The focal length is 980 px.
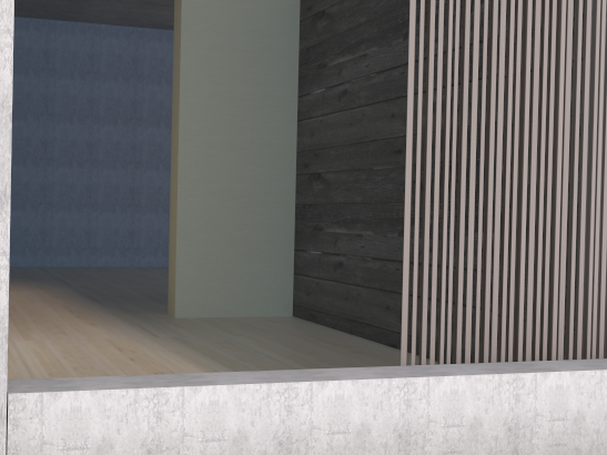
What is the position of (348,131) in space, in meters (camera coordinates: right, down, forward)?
(0.26, -0.55, 5.65)

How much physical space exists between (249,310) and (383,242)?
1468mm

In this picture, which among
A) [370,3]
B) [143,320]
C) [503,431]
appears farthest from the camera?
[143,320]

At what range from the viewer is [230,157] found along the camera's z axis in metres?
6.29

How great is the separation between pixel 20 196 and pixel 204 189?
5306mm

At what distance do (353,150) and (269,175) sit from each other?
3.13 feet

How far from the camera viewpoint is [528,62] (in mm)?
2940

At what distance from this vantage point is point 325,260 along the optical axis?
5.95 m

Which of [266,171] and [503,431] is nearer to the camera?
[503,431]

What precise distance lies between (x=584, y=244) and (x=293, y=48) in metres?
3.73

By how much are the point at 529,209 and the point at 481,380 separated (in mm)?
586

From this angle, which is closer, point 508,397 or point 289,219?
point 508,397

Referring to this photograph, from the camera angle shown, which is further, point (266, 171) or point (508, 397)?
point (266, 171)

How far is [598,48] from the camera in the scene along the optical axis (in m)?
3.02

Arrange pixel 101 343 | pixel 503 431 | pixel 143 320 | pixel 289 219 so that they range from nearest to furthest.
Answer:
pixel 503 431
pixel 101 343
pixel 143 320
pixel 289 219

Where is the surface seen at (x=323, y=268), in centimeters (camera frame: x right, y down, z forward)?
(12, 25, 598)

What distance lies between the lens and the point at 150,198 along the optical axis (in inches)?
450

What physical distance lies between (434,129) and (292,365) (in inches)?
51.6

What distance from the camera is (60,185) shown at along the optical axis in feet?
36.3

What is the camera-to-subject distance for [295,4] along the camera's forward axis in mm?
6428

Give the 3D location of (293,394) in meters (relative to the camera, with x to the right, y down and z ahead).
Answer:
(-0.03, 0.42, 2.48)

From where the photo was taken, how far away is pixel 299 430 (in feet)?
8.15

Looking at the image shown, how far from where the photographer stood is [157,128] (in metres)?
11.4
